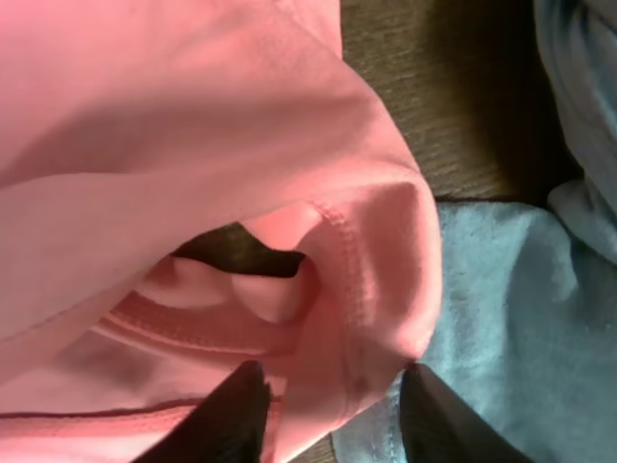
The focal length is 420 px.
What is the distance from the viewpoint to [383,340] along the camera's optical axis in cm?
8.7

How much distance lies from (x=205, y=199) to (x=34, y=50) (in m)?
0.057

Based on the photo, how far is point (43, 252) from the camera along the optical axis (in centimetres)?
7.8

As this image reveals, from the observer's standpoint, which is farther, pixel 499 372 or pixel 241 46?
pixel 499 372

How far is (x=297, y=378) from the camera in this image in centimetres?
9.9

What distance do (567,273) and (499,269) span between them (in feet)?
0.062

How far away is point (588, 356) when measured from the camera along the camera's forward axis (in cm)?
11.2

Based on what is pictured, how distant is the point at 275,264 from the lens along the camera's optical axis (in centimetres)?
10.9

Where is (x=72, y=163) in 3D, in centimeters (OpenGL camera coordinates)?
(-5.3, 1.5, -9.6)

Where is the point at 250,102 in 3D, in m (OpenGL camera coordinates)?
(-0.012, 0.028, -0.091)

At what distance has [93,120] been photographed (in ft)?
0.316

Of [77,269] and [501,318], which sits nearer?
[77,269]

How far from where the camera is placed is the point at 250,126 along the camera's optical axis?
89 millimetres

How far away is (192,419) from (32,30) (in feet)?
0.287

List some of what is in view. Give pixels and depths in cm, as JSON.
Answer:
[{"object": "pale grey-blue garment", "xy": [593, 296], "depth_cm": 11.1}, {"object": "salmon-pink shirt", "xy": [117, 153], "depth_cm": 9.6}]

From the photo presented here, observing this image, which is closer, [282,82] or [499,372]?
[282,82]

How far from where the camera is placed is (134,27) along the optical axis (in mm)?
94

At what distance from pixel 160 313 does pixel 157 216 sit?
33mm
